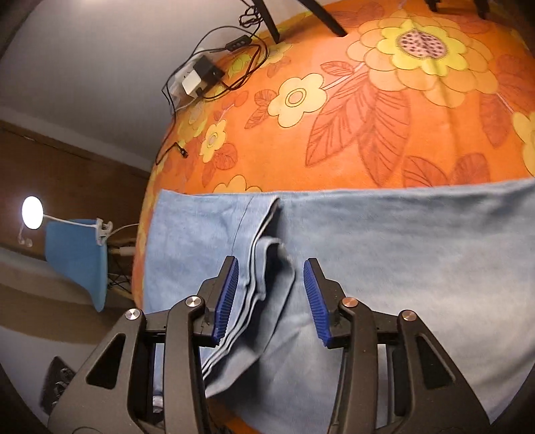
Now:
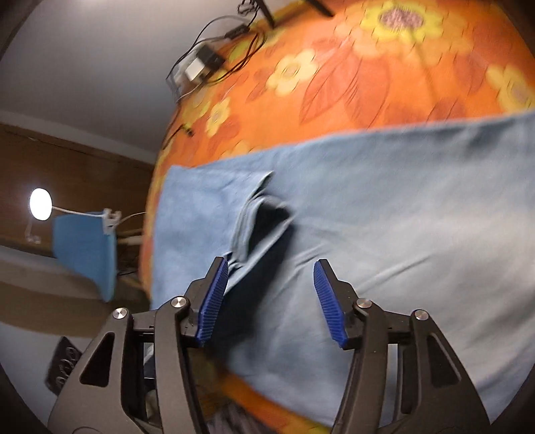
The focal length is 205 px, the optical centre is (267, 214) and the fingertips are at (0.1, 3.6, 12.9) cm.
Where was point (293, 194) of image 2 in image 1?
[295, 252]
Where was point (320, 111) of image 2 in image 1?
[330, 153]
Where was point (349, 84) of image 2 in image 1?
[363, 122]
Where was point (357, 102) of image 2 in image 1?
[373, 148]
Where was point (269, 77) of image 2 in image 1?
[271, 101]
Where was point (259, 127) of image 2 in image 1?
[259, 161]
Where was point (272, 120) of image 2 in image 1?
[274, 155]
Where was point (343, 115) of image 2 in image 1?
[356, 162]
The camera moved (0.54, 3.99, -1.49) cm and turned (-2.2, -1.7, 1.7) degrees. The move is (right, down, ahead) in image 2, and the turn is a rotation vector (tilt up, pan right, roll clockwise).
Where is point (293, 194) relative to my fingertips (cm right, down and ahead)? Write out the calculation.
In image 1: (295, 252)
Lens distortion: small
Corrected for the turn = (295, 252) rotated by (2.2, 1.7, -1.7) degrees = (302, 243)
Parallax in y = 243 − 194 = 49 px
Pixels from centre = 243 − 214 = 29 px
Depth = (focal length × move down − pixels from centre × move ahead) ÷ parallax = (205 × 3.99 − 29 × (-1.49)) ÷ 49 = (817.95 − (-43.21)) ÷ 49 = 861.16 ÷ 49 = 17.6 cm
Right of the camera = (x − centre x) × depth ÷ focal length = (293 − 267) × 17.6 ÷ 205 = 2.2 cm
Down from the camera = (y − centre y) × depth ÷ focal length = (194 − 214) × 17.6 ÷ 205 = -1.7 cm
From the fingertips = (right, down, depth) − fingertips = (2.2, -1.7, 17.6) − (0.1, 3.6, 12.9) = (2.1, -5.3, 4.7) cm
Between the fingers? no
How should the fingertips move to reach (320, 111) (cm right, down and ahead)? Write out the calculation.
In image 1: (330, 153)
Lens distortion: too large to triangulate
Estimated depth ≈ 17.8 cm
Right of the camera ≈ 5.2 cm
Down from the camera ≈ -10.1 cm
From the fingertips = (right, down, depth) − fingertips = (5.2, -10.1, 17.8) − (0.1, 3.6, 12.9) = (5.1, -13.7, 4.9) cm
Between the fingers? no
